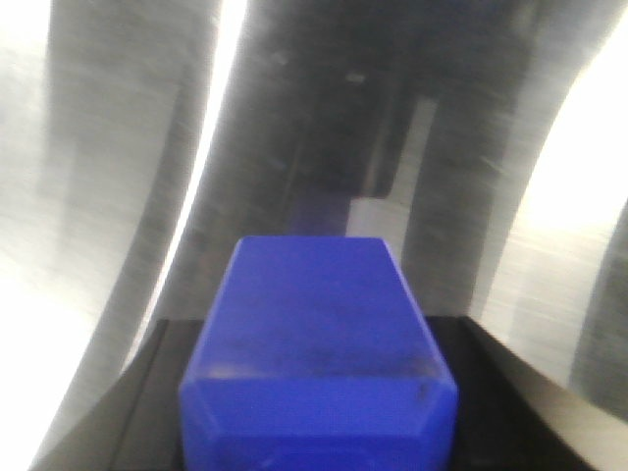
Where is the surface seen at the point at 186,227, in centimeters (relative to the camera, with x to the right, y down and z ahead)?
(-5.4, 0.3, 21.0)

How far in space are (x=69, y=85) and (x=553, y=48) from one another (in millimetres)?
203

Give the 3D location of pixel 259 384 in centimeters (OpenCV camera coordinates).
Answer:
(-0.7, 2.3, 6.7)

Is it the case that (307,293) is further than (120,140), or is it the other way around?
(120,140)

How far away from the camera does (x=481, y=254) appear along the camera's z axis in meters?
0.21

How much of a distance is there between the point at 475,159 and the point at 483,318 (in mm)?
68

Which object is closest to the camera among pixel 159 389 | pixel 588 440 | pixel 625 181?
pixel 588 440

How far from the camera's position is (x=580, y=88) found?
201mm

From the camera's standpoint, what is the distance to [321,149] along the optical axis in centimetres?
20.6

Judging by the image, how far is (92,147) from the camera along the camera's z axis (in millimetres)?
210

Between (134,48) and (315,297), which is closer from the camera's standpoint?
(315,297)

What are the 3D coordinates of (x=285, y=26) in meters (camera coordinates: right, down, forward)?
(-0.012, -0.081, 0.204)

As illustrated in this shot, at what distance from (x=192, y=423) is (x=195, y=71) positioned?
0.17 m

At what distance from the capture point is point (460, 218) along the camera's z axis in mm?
206

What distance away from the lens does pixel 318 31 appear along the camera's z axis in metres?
0.20

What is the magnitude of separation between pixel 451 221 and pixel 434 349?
5.48 inches

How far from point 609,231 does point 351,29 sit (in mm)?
136

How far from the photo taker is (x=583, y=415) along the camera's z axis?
0.07 m

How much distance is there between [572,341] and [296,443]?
18.3cm

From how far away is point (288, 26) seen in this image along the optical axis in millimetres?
204

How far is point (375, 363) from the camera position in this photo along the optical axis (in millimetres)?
72

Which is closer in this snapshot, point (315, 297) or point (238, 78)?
point (315, 297)

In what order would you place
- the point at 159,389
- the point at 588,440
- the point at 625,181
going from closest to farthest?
the point at 588,440 → the point at 159,389 → the point at 625,181
